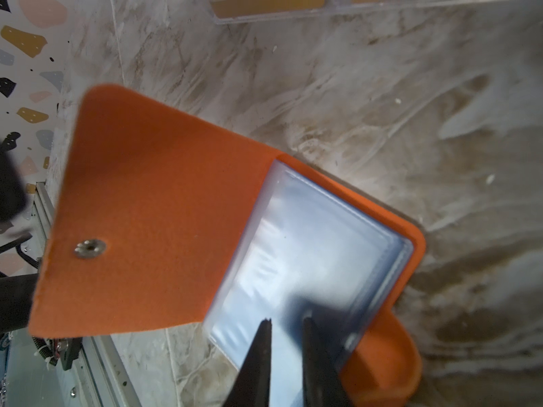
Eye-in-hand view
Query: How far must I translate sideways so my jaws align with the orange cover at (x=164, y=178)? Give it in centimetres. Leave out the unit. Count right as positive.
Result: -4.2
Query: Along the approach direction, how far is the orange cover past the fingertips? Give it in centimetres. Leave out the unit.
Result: 1.3
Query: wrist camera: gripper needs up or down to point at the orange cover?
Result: up
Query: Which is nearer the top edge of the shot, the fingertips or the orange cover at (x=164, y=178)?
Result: the orange cover at (x=164, y=178)
